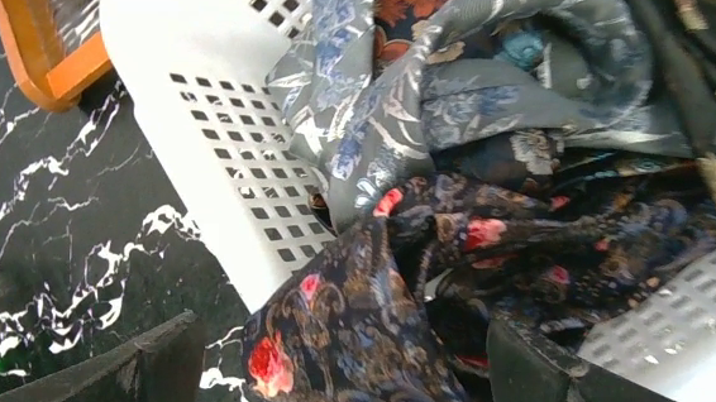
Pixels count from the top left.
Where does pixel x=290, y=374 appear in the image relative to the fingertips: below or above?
In the image, pixel x=290, y=374 is below the fingertips.
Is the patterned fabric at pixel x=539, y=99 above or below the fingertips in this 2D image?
The patterned fabric at pixel x=539, y=99 appears above the fingertips in the 2D image.
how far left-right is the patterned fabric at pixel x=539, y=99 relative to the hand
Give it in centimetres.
The left/right gap between the gripper fingers and the patterned fabric at pixel x=539, y=99 measures 6.8 centimetres right.
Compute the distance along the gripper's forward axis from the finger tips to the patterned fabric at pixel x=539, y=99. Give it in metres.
The along-axis distance from the fingertips to the patterned fabric at pixel x=539, y=99 works out to 0.084 metres.
